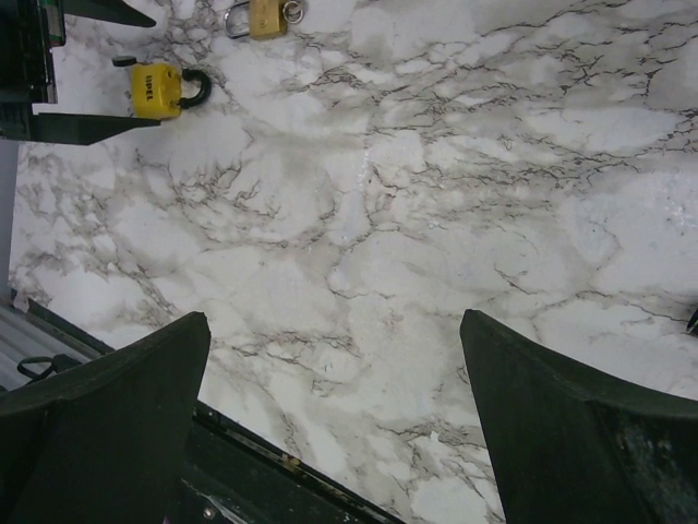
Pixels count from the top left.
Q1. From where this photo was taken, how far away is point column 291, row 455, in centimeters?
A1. 36 centimeters

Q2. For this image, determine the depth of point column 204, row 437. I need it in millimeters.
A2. 412 millimeters

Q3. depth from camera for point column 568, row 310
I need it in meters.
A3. 0.25 meters

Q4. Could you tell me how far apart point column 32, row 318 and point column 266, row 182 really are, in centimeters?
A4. 44 centimeters

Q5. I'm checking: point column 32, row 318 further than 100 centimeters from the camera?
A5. Nope

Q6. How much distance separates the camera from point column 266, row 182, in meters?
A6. 0.36 meters

